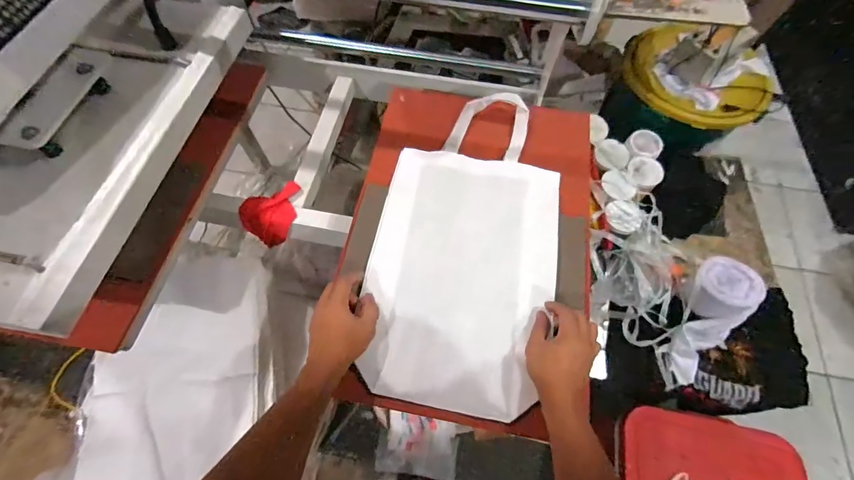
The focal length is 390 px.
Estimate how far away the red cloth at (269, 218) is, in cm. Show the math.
Edges: (284, 184), (284, 241)
Physical size ≈ 11.8 cm
Size in pixels = 241 - 184 = 57 px
Distance from the camera = focal length * physical size / size in pixels = 390 * 11.8 / 57 = 80.7 cm
